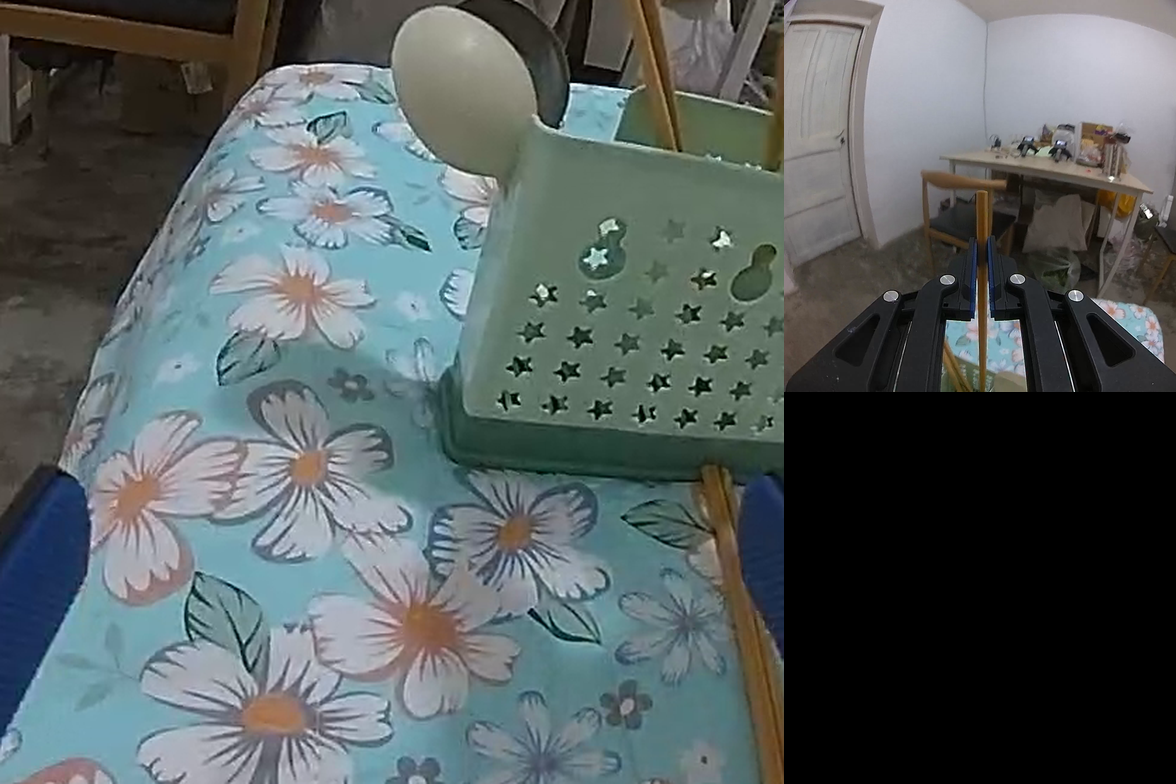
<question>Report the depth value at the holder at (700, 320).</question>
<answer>11.8 in</answer>
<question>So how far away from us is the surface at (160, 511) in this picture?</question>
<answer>11.1 in</answer>
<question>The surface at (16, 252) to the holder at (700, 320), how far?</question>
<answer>40.7 in</answer>
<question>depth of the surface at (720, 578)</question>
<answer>12.2 in</answer>
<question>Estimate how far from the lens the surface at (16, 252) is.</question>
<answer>43.5 in</answer>
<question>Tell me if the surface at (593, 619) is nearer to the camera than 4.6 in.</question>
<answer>nope</answer>
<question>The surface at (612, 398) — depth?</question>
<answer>12.8 in</answer>
